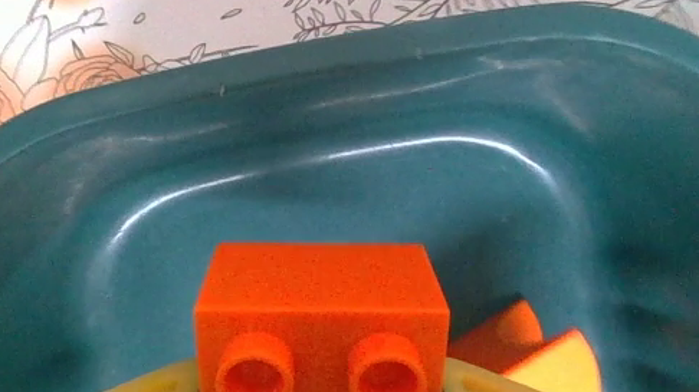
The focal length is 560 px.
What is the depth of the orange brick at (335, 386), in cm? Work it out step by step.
Actual size ≈ 3.3 cm
Endpoints: (200, 386), (440, 386)
Size in the image = 440 - 200 = 240 px
Depth = focal length · actual size / size in the image = 560 · 3.3 / 240 = 7.7 cm
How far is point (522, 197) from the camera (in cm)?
14.7
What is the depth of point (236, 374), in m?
0.074
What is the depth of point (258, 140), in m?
0.137
